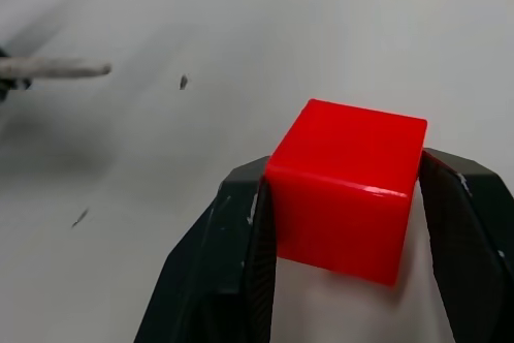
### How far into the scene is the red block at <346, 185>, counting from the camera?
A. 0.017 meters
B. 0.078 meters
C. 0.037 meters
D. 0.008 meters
B.

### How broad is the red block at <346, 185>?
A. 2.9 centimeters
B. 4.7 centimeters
A.

